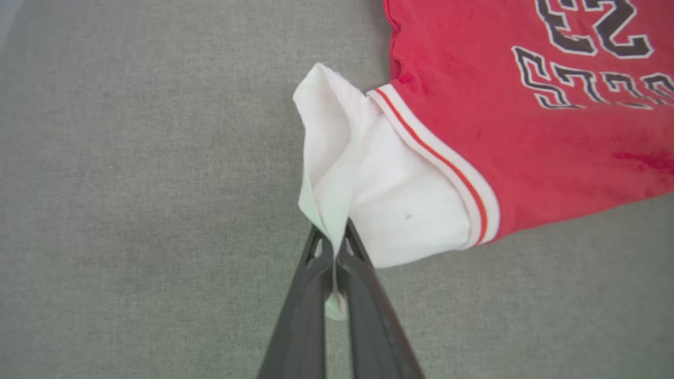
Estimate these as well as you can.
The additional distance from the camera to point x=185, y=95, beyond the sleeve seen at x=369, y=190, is 2.1 inches.
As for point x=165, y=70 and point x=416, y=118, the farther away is point x=165, y=70.
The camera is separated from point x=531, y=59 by 7.0 inches.
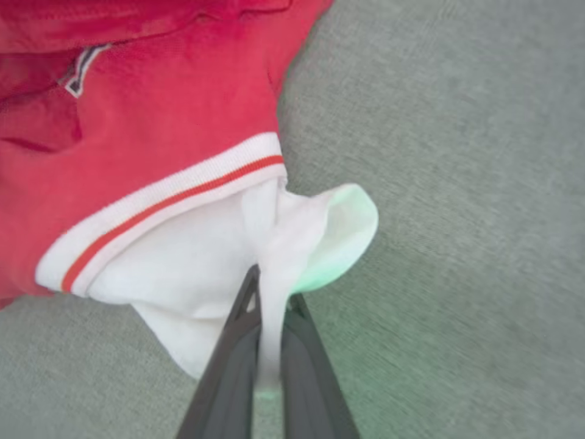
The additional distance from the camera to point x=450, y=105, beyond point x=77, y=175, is 1.2 inches.
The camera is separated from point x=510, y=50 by 6.1 inches.
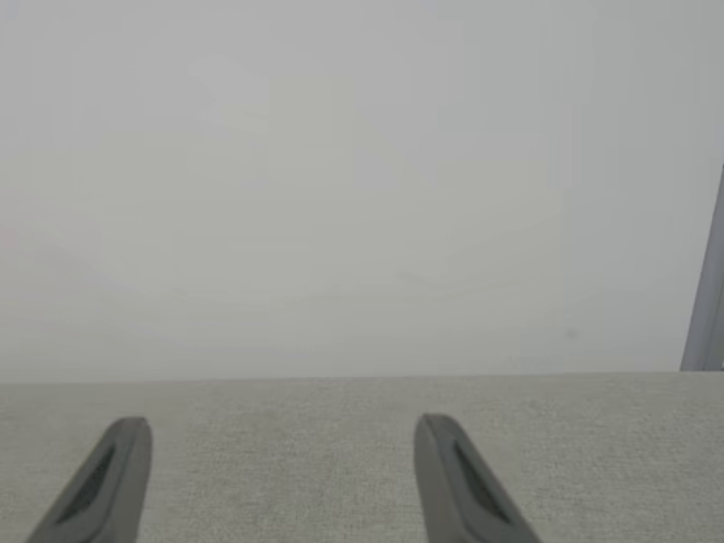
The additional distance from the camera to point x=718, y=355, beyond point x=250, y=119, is 5.8 inches.
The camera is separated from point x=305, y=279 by 24.8 inches.
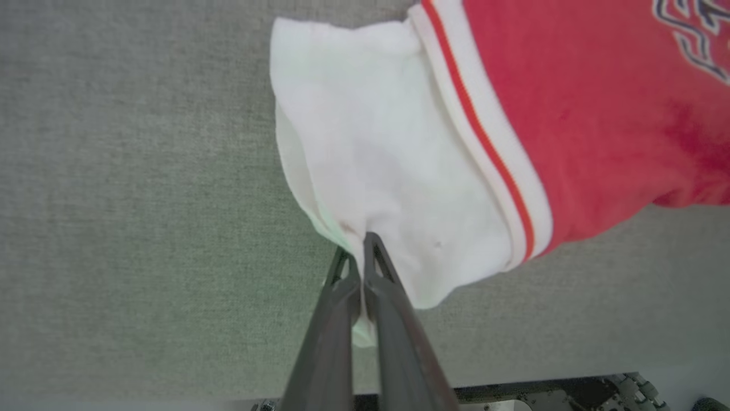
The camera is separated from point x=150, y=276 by 4.6 inches.
